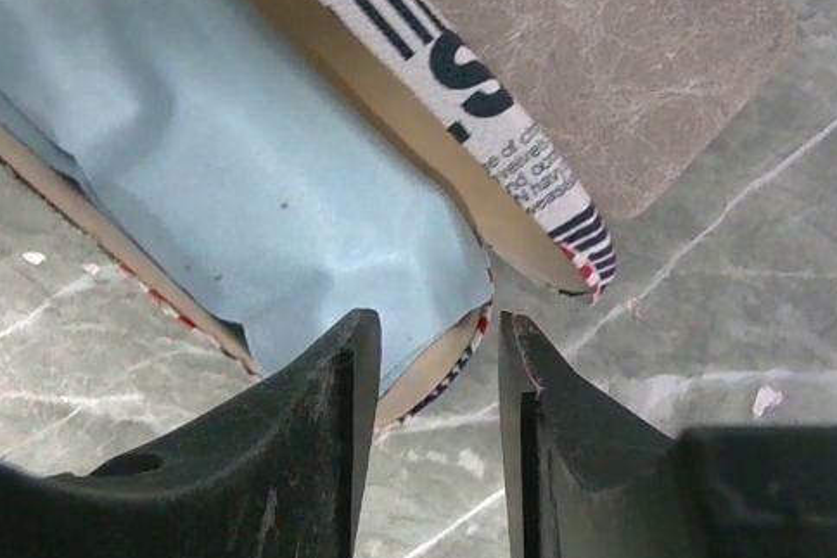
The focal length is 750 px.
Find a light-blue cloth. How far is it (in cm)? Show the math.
Pixel: (82, 18)
Opposite edges: (117, 222), (286, 41)
Size in the image = √((286 - 117)² + (222 - 41)²) = 248 px
True size ≈ 5.5 cm
Depth = focal length × true size / size in the image = 750 × 5.5 / 248 = 16.6 cm
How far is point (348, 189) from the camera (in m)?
0.17
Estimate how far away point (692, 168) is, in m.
0.21
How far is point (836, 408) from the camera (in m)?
0.22
